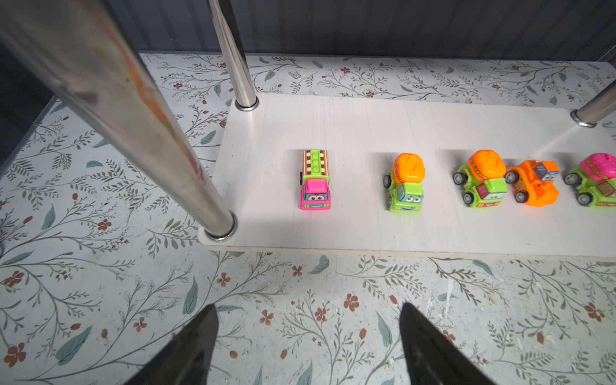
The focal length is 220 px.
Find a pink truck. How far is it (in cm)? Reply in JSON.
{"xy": [315, 195], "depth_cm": 20.0}
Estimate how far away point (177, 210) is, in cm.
28.0
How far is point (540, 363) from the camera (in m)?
0.221
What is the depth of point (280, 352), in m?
0.216
